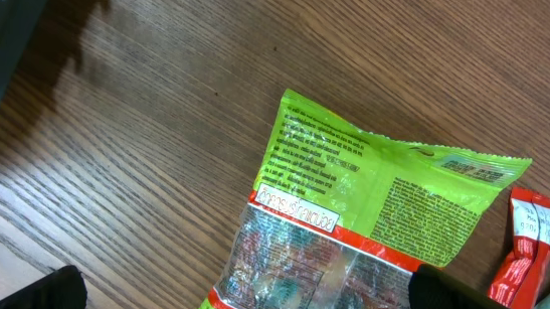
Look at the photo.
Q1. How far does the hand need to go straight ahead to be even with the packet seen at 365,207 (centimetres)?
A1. 8.8 cm along the approach axis.

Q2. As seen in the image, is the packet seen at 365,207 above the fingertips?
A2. Yes.

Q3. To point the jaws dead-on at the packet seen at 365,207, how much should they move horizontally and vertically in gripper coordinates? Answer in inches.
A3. It's 2.7 in right and 1.2 in down in the gripper's frame.

